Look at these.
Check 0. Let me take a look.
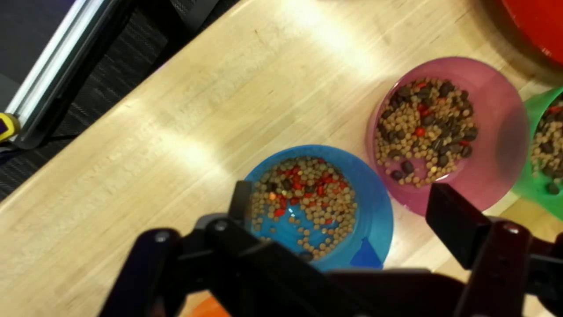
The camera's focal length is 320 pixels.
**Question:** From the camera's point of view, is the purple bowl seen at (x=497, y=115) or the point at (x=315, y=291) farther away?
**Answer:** The purple bowl seen at (x=497, y=115), it's more distant.

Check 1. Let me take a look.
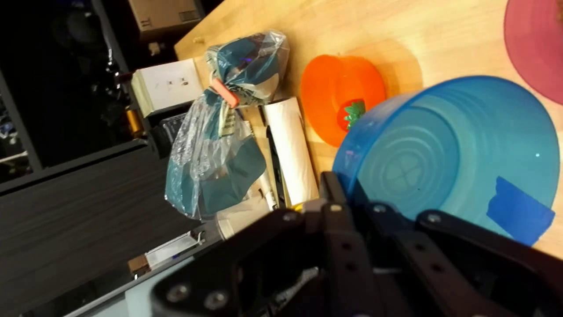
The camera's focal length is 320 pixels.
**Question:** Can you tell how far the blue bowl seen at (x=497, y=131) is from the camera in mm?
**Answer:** Roughly 185 millimeters.

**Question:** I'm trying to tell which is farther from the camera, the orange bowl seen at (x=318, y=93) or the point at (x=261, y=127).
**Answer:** The point at (x=261, y=127) lies farther out.

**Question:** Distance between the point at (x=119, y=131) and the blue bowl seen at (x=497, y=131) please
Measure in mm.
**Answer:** approx 1373 millimeters

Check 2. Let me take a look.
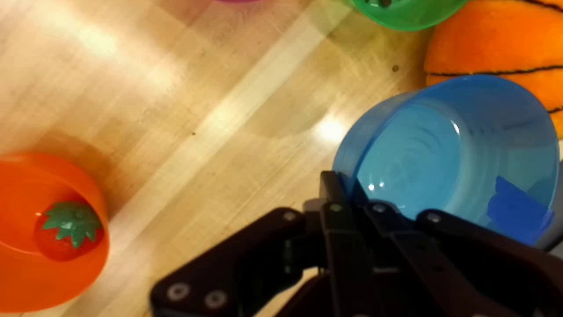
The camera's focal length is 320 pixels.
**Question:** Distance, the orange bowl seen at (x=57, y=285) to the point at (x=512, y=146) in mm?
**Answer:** About 319 millimeters apart.

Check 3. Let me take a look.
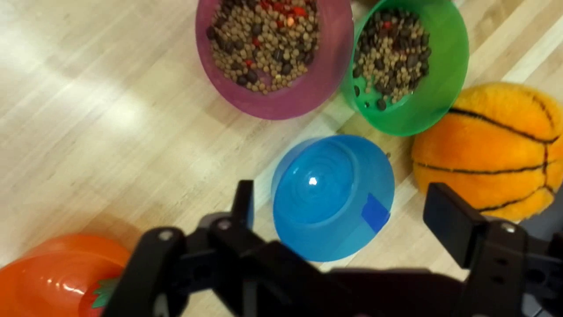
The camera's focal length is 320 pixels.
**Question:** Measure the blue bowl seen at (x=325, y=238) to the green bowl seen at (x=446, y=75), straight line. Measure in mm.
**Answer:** About 192 millimeters, straight-line.

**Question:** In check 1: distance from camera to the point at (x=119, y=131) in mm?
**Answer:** Close to 1309 millimeters.

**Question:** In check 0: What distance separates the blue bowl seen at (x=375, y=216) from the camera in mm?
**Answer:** Its depth is about 246 millimeters.

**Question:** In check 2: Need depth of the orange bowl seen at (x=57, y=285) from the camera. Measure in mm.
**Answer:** About 243 millimeters from the camera.

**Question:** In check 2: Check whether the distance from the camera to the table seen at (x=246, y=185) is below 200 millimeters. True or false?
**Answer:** False.

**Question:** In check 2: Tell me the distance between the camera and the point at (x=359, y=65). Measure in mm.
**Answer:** Close to 279 millimeters.

